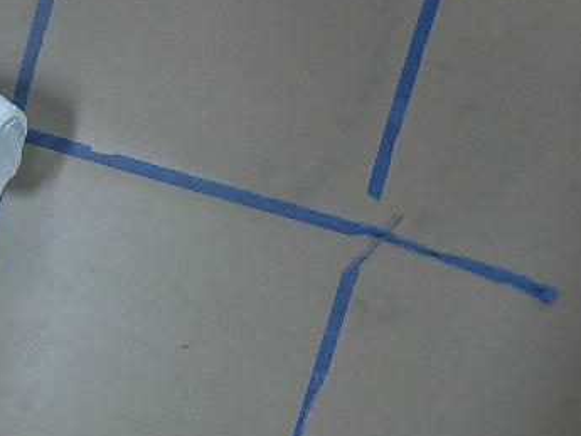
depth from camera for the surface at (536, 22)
19.8 inches
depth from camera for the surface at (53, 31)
20.1 inches
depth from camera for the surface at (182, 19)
20.0 inches
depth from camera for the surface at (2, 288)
20.8 inches
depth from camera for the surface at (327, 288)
20.5 inches
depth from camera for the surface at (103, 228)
20.6 inches
